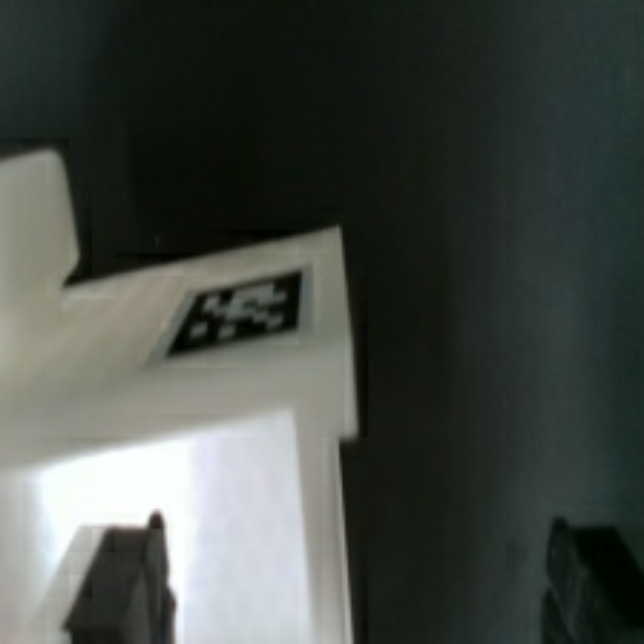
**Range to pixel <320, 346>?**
That's 0.060 m.

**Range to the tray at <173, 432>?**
That's 0.060 m.

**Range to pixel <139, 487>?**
That's 0.108 m.

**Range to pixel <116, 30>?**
That's 0.094 m.

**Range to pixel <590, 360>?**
That's 0.106 m.

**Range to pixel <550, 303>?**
That's 0.104 m.

